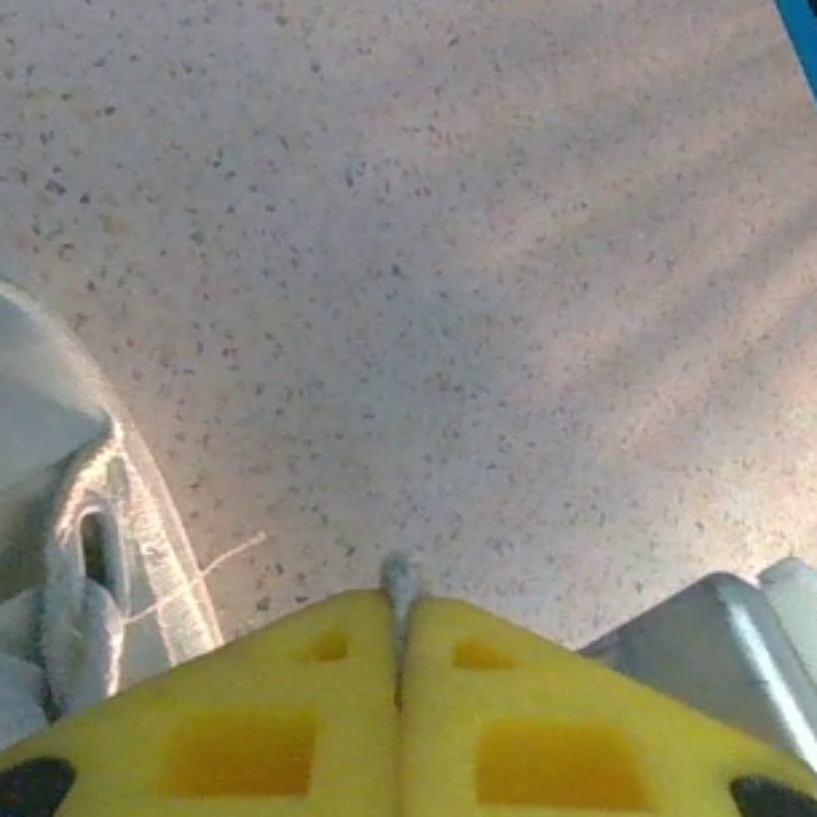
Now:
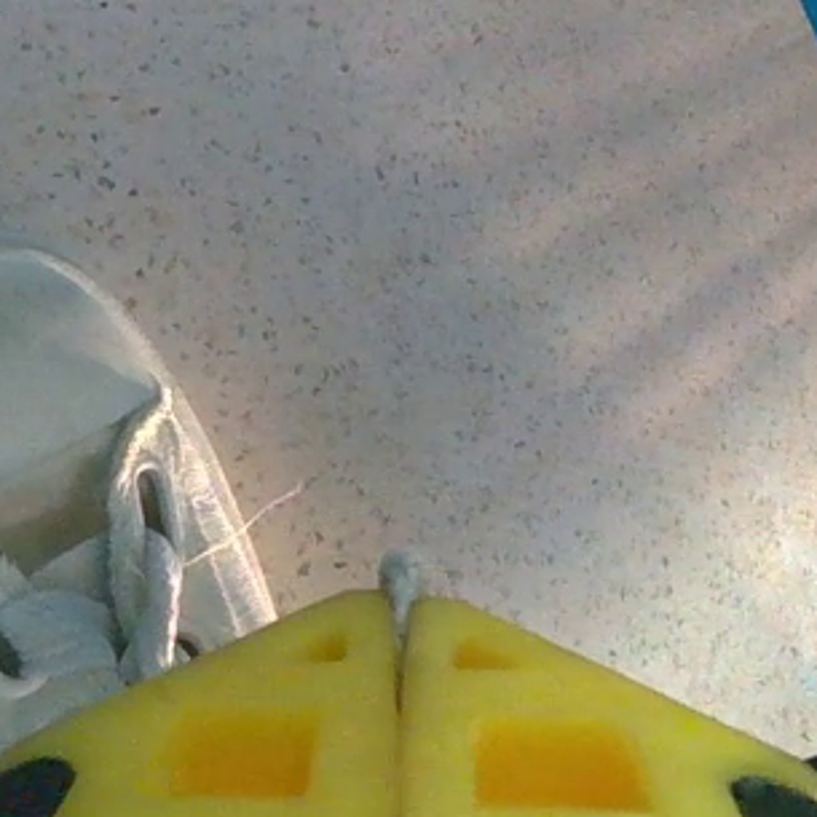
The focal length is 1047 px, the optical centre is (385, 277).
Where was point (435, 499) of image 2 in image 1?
[403, 526]
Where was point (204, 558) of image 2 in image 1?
[151, 613]
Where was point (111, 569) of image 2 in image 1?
[44, 628]
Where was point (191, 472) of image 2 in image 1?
[141, 515]
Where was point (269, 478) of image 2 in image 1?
[226, 506]
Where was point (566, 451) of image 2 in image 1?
[539, 473]
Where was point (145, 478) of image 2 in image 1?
[90, 522]
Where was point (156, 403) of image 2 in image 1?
[105, 438]
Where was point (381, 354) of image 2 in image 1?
[348, 373]
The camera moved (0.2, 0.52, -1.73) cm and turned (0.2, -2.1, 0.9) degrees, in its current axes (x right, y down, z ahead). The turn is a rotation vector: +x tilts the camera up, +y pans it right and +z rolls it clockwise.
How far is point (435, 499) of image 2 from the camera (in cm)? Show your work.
Match in image 1: (403, 526)
Lens distortion: small
Corrected for the turn = (403, 526) rotated by (-0.2, 2.1, -0.9) degrees = (445, 530)
Disparity in y = 530 - 499 = 31 px
Pixels from centre = 530 - 277 = 253 px
Depth = (focal length * move down - pixels from centre * move ahead) / disparity = (1047 * 0.52 - 253 * (-1.73)) / 31 = (544.44 - (-437.69)) / 31 = 982.13 / 31 = 31.7 cm
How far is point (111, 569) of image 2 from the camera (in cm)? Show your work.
Match in image 1: (44, 628)
Lens distortion: small
Corrected for the turn = (44, 628) rotated by (-0.2, 2.1, -0.9) degrees = (91, 633)
Disparity in y = 633 - 569 = 64 px
Pixels from centre = 633 - 277 = 356 px
Depth = (focal length * move down - pixels from centre * move ahead) / disparity = (1047 * 0.52 - 356 * (-1.73)) / 64 = (544.44 - (-615.88)) / 64 = 1160.32 / 64 = 18.1 cm
